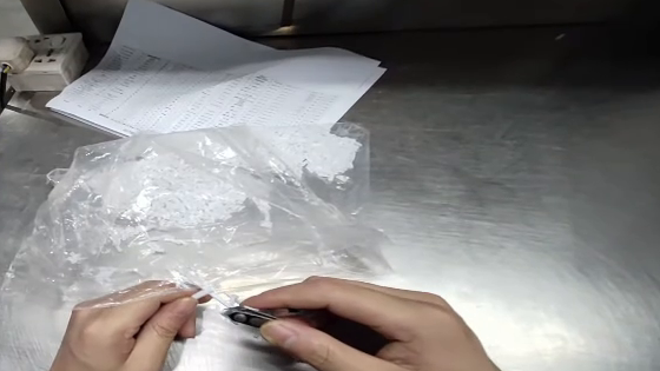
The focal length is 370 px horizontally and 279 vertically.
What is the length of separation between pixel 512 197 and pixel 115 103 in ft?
1.25

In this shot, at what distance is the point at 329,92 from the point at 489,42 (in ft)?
0.50

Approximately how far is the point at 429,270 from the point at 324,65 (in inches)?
11.35

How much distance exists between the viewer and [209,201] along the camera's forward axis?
0.33 meters

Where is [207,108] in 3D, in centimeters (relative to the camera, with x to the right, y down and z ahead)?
(-11.9, -11.4, 40.5)

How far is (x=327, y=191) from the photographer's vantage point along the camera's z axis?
36.1 cm

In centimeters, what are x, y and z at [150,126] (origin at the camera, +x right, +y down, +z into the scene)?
(-17.8, -9.3, 38.4)

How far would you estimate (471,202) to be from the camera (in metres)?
0.38

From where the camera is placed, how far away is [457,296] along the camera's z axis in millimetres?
327

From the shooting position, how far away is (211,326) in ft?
0.88

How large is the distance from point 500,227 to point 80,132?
40.3cm

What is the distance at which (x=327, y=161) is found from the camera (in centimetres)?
37.7

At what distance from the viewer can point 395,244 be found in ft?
1.12

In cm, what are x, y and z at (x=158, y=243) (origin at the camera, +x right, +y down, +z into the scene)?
(-13.3, 6.3, 29.5)

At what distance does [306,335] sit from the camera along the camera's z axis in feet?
0.67

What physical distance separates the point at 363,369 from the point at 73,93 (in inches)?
17.67

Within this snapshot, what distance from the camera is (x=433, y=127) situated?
0.42 meters
